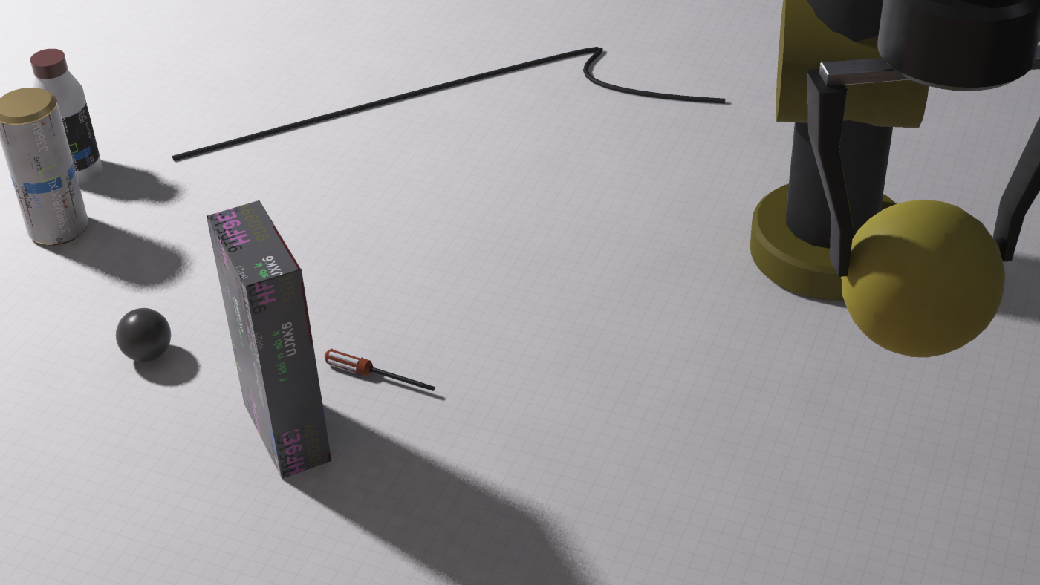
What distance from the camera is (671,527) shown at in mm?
1084

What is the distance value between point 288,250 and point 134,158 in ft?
1.55

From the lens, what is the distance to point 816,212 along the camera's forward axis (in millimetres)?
1244

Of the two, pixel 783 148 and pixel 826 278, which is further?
pixel 783 148

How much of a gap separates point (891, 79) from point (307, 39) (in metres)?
1.04

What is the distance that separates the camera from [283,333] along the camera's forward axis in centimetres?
105.1

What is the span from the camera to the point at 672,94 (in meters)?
1.50

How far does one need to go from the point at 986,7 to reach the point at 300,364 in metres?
0.59

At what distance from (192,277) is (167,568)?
0.32 metres

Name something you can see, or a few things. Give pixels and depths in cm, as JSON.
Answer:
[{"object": "can", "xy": [41, 166], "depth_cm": 129.9}, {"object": "box", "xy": [270, 336], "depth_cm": 104.7}]

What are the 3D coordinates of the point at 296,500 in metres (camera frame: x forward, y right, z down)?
(1.114, -0.161, 0.150)

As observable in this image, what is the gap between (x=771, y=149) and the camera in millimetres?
1434

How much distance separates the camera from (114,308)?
4.221 feet

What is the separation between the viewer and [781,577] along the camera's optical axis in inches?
41.21

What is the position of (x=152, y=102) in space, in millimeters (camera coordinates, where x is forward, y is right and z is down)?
(1529, -363, -188)

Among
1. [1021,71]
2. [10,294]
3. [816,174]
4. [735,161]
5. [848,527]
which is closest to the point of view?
[1021,71]

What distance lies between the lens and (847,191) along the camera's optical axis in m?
1.23

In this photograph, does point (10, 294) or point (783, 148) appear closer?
point (10, 294)
